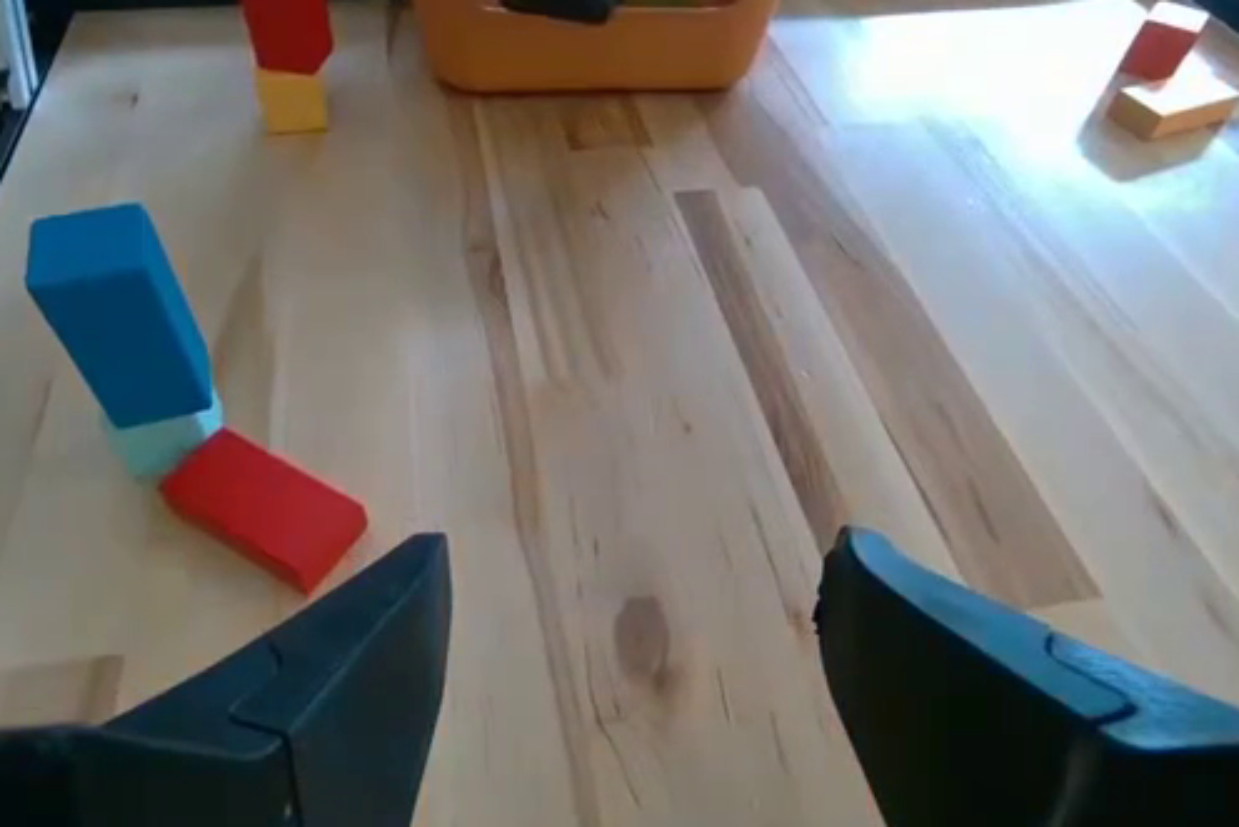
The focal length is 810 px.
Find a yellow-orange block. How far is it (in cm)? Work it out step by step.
Position in the image: (288, 91)
Opposite edges: (258, 102), (325, 102)
Apparent span = 325 - 258 = 67 px
Real span ~ 3.3 cm
Distance = focal length * real span / apparent span = 810 * 3.3 / 67 = 39.9 cm
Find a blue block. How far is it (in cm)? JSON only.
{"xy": [101, 278], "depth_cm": 21.3}
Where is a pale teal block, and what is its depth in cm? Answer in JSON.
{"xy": [151, 445], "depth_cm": 26.4}
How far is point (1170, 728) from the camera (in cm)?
5.8
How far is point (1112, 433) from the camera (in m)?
0.309
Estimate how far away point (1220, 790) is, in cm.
4.7
